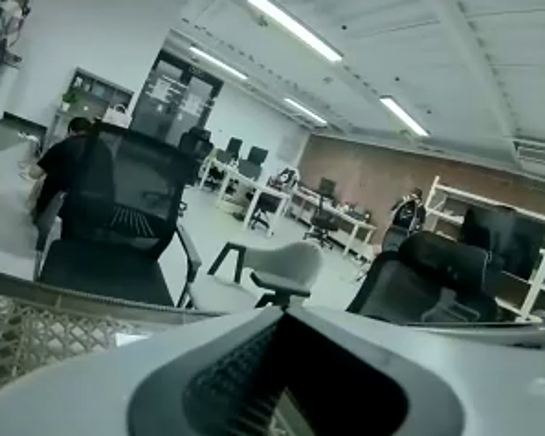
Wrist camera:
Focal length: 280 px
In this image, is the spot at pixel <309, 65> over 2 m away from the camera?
yes
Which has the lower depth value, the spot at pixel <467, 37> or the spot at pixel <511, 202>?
The spot at pixel <467, 37> is closer.
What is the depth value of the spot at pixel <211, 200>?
Looks like 4.91 m.
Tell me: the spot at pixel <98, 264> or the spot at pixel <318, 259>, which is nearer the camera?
Going with the spot at pixel <98, 264>.
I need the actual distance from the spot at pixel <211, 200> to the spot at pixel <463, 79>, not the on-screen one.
Roughly 4.24 m.
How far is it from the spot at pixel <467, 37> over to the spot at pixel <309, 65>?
They're about 2.62 m apart.
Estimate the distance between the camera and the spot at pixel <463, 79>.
It's 2.50 m away.
